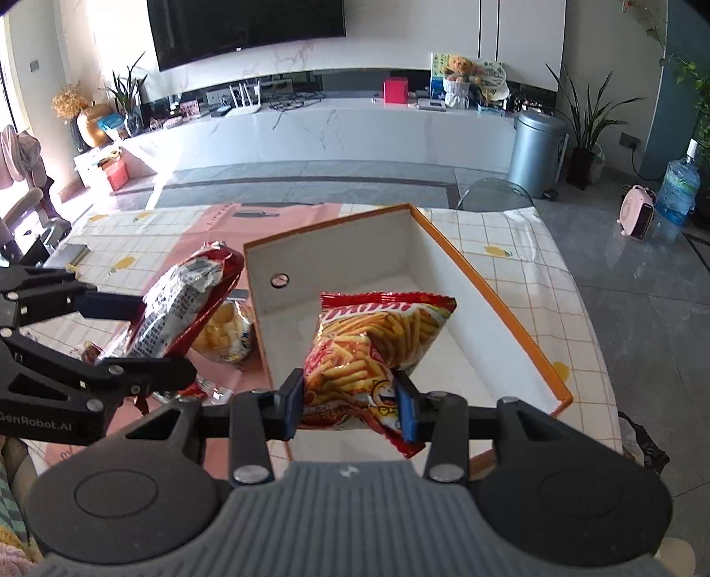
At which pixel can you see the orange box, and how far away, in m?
(501, 308), 0.290 m

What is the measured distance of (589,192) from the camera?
1.50m

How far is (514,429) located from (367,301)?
9.5 cm

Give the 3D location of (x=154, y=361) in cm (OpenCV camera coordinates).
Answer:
(-9.6, 3.0, 14.2)

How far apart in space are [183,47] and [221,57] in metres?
0.26

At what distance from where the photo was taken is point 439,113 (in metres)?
1.46

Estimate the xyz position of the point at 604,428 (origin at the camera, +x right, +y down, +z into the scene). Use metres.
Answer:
(0.307, 0.156, 0.294)

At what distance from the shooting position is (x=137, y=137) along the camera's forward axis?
1742 mm

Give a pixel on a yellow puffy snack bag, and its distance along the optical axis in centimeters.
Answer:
(226, 333), 36.9 centimeters

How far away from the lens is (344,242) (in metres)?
0.42

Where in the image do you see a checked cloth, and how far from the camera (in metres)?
(524, 248), 0.524 metres

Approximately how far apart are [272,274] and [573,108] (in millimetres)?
1858

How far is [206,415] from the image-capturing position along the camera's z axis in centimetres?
8.4

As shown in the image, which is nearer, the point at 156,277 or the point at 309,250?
the point at 309,250

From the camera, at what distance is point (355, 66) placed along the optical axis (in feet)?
5.07

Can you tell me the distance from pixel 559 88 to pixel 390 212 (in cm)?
184.6

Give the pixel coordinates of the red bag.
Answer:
[182,306]

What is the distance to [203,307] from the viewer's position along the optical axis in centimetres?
16.8

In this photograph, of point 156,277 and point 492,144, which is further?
point 492,144

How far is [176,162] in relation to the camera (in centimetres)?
186.7

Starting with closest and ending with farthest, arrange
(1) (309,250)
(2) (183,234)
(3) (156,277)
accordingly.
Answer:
(1) (309,250) → (3) (156,277) → (2) (183,234)
